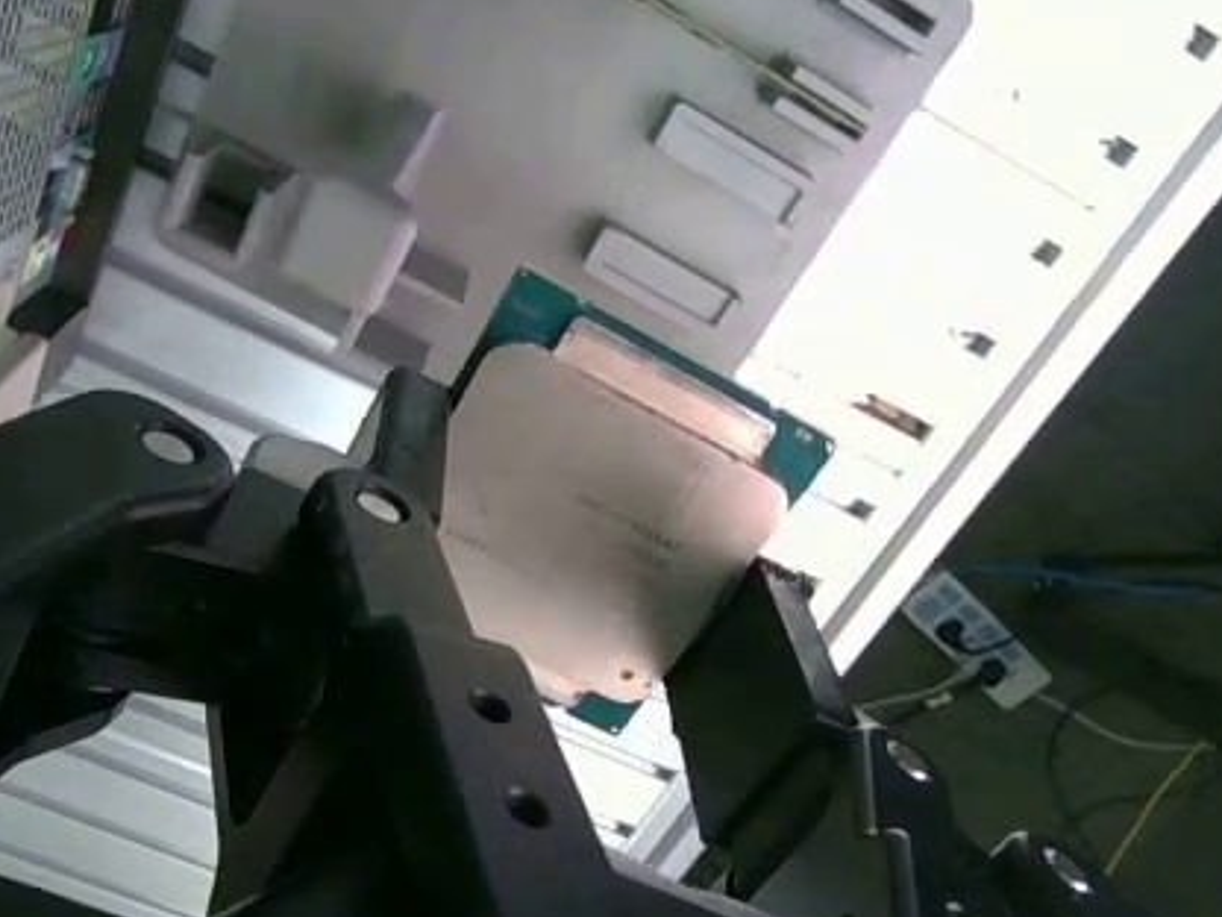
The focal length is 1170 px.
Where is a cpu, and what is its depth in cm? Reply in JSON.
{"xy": [618, 509], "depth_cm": 14.9}
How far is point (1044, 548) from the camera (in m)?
1.39
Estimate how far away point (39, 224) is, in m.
0.38
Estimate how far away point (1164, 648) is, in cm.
145.4
